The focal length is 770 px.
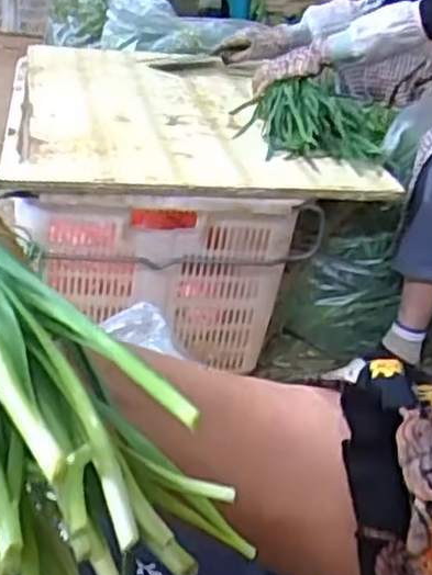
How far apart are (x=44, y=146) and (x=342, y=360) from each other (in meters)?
0.652

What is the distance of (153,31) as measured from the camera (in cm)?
171.4

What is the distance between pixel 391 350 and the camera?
4.429ft

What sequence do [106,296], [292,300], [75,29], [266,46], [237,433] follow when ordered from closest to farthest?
[237,433]
[106,296]
[292,300]
[266,46]
[75,29]

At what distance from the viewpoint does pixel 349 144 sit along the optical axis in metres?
1.261

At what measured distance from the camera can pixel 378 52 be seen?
1.366 m

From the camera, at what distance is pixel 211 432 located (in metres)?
0.322

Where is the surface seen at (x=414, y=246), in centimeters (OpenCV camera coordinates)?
(31.5, -6.7, 124.9)

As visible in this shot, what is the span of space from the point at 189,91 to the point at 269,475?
124.6 centimetres

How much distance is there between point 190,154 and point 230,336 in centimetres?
31.2

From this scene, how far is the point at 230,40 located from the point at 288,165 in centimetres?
59.3

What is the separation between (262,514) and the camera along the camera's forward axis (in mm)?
317

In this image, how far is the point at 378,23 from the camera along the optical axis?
130.5 cm

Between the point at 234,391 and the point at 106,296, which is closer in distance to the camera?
the point at 234,391

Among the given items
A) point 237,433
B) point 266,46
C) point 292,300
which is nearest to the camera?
point 237,433

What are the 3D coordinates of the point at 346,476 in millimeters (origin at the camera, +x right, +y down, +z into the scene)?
(52, 76, 320)

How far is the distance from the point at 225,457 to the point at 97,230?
2.763 ft

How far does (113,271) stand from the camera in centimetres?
118.5

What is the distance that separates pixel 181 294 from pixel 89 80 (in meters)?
0.539

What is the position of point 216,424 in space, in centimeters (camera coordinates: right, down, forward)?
(0.0, 5.6, 32.3)

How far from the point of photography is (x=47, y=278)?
1146 millimetres

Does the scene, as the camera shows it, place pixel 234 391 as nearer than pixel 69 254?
Yes
